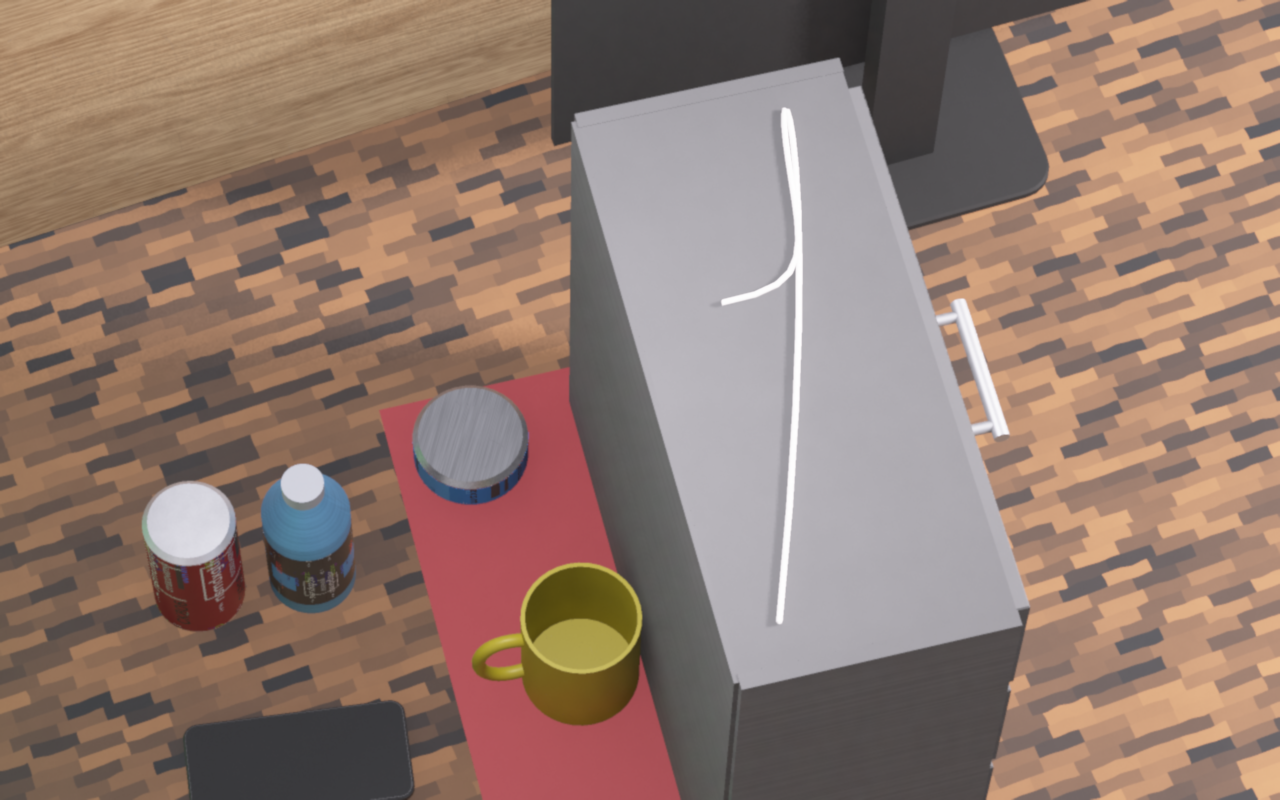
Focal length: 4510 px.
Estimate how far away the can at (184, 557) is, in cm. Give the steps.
True size ≈ 6.5 cm
Edges: (148, 564), (239, 548)
Size in the image = √((239 - 148)² + (564 - 548)²) = 92 px
Distance from the camera = focal length × true size / size in the image = 4510 × 6.5 / 92 = 318.6 cm
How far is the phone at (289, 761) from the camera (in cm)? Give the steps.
True size ≈ 15.8 cm
Edges: (187, 773), (409, 748)
Size in the image = √((409 - 187)² + (773 - 748)²) = 223 px
Distance from the camera = focal length × true size / size in the image = 4510 × 15.8 / 223 = 319.5 cm
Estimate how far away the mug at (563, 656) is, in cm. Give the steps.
True size ≈ 11.6 cm
Edges: (535, 706), (613, 572)
Size in the image = √((613 - 535)² + (706 - 572)²) = 155 px
Distance from the camera = focal length × true size / size in the image = 4510 × 11.6 / 155 = 337.5 cm
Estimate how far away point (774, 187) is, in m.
2.98
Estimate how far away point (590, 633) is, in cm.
327.0
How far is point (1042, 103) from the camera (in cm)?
348.6
